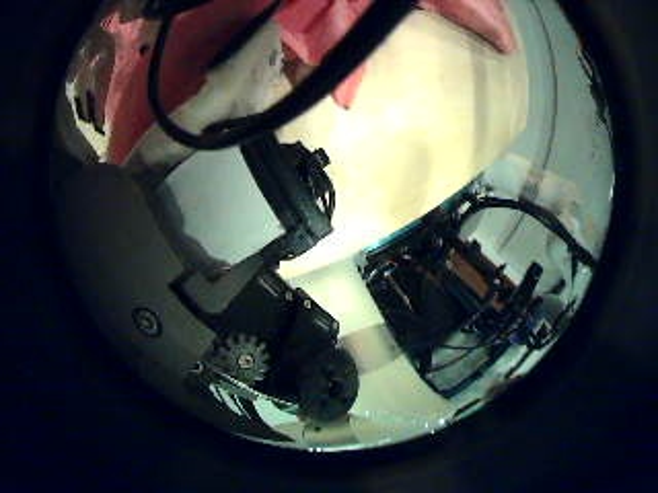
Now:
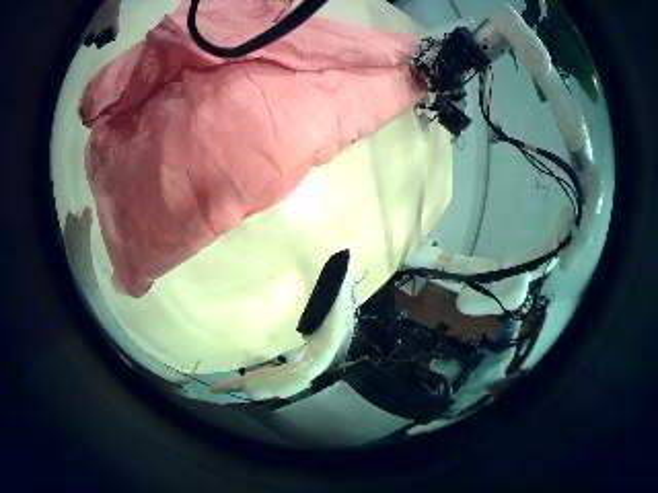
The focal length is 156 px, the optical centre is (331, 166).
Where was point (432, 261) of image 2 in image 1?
[518, 175]
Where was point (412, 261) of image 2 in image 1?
[491, 173]
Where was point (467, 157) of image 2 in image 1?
[535, 99]
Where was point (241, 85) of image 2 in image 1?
out of view
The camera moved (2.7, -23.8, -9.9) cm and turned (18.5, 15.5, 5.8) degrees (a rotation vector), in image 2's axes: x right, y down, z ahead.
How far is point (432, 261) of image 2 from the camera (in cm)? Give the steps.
Same point in image 1: (518, 175)
Lens distortion: too large to triangulate
Depth ≈ 37.5 cm
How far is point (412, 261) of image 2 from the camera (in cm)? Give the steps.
Same point in image 1: (491, 173)
Lens distortion: too large to triangulate
Depth ≈ 42.6 cm
